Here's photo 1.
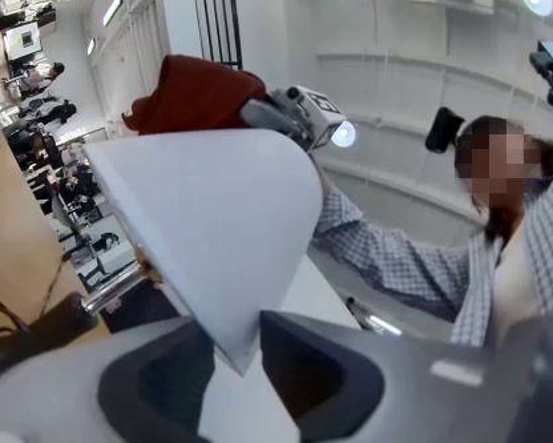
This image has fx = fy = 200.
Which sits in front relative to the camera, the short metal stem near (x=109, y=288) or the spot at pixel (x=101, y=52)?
the short metal stem near (x=109, y=288)
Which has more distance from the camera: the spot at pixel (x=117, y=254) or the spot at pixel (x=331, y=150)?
the spot at pixel (x=331, y=150)
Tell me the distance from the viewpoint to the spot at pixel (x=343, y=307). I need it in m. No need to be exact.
2.7 meters
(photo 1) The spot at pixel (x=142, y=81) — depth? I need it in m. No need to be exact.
2.4 meters
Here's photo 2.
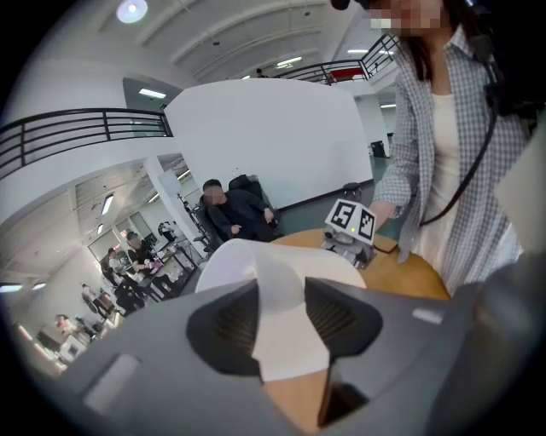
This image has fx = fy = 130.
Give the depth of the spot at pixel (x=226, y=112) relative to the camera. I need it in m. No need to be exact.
2.0 meters
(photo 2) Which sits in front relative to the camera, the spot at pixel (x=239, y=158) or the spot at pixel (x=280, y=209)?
the spot at pixel (x=239, y=158)
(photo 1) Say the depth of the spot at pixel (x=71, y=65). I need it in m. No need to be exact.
2.6 meters
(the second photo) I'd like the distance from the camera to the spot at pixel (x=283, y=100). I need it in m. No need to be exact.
1.9 meters
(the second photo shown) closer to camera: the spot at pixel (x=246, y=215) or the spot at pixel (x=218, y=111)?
the spot at pixel (x=246, y=215)
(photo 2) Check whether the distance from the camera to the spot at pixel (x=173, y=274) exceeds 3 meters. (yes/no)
no
